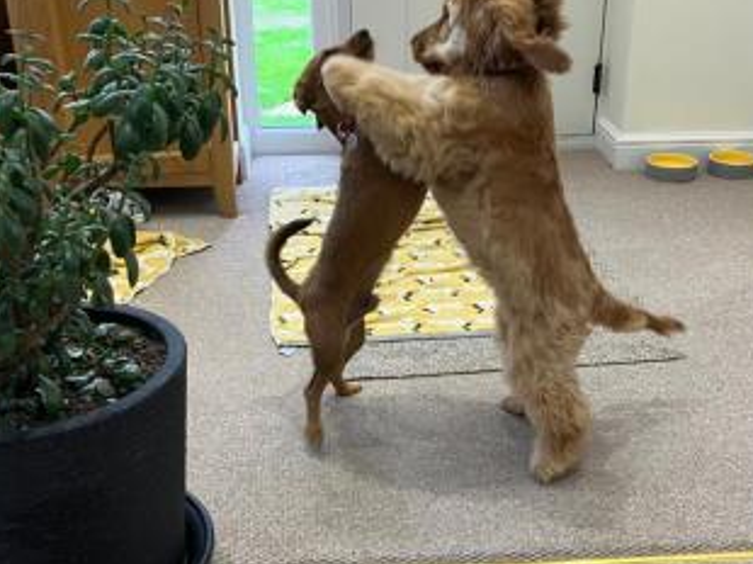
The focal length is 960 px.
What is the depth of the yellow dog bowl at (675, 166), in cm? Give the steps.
Edges: (643, 166), (699, 166)
True size ≈ 18.6 cm
Size in pixels = 699 − 643 = 56 px
Distance = focal length × true size / size in pixels = 960 × 18.6 / 56 = 318.9 cm
